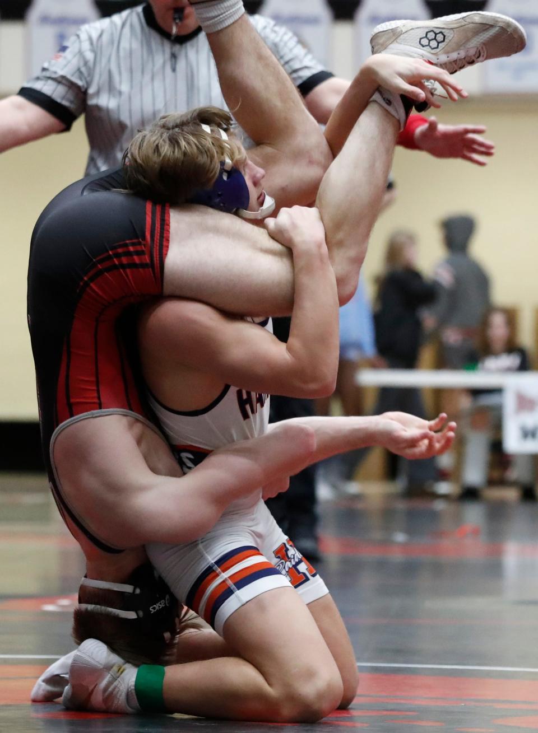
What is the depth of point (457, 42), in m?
4.37
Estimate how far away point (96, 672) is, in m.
4.11
